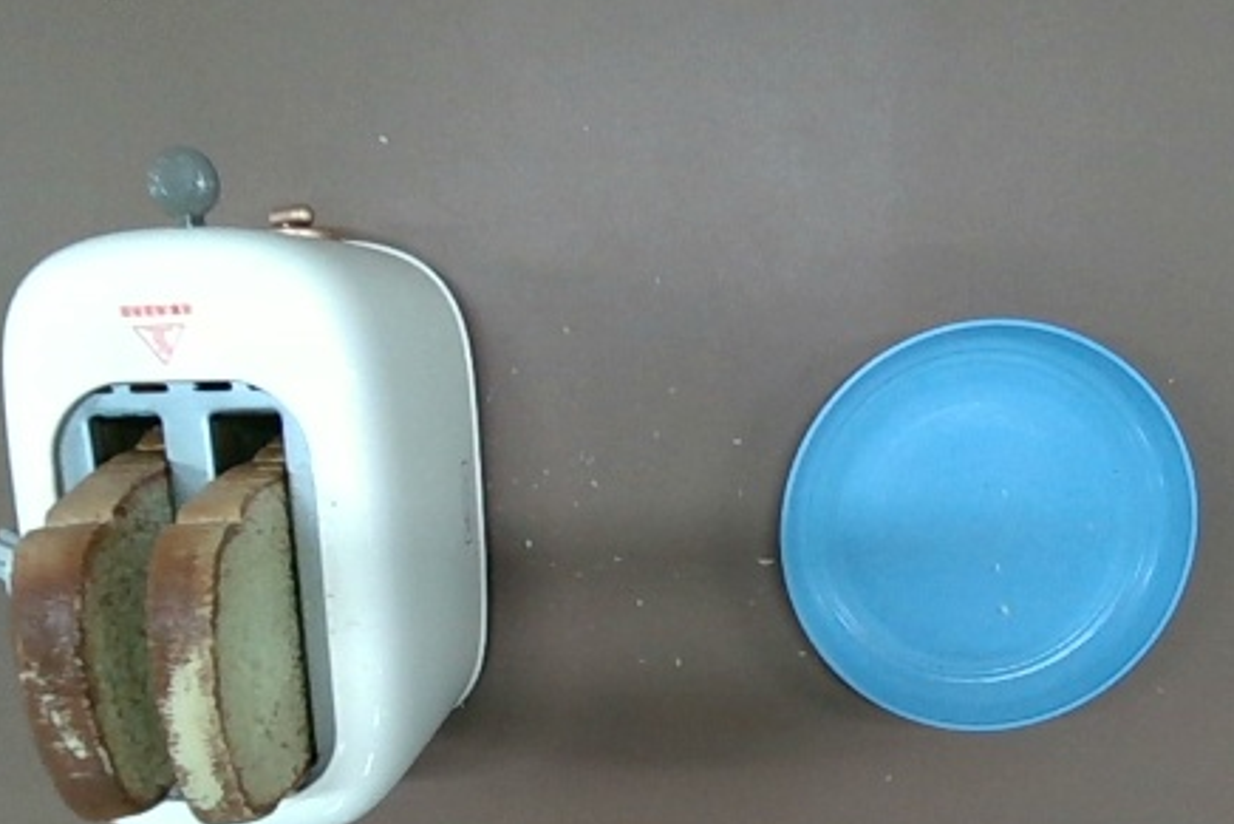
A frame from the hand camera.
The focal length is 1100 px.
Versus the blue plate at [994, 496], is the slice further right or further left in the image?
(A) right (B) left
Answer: B
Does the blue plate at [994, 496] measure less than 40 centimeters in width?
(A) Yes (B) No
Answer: A
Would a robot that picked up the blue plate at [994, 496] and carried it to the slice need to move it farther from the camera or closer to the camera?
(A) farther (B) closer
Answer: B
